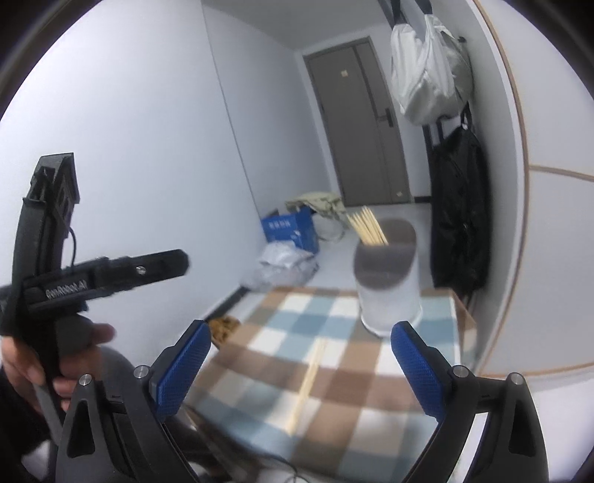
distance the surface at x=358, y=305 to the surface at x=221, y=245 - 1.00 meters
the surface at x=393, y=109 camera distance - 1.88 meters
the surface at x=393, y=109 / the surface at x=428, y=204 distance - 1.08 meters
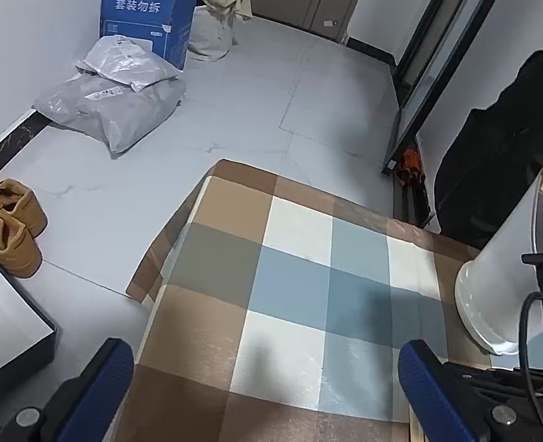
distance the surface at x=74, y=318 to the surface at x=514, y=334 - 0.68 meters
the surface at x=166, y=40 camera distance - 1.00 meters
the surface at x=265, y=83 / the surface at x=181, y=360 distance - 1.35 meters
